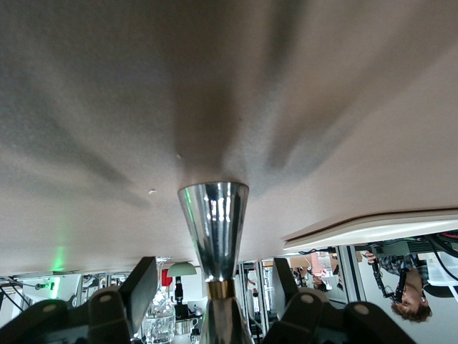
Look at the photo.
To be aimed dead at the shiny metal cone-shaped cup @ (212, 223), I should move in my camera view up.
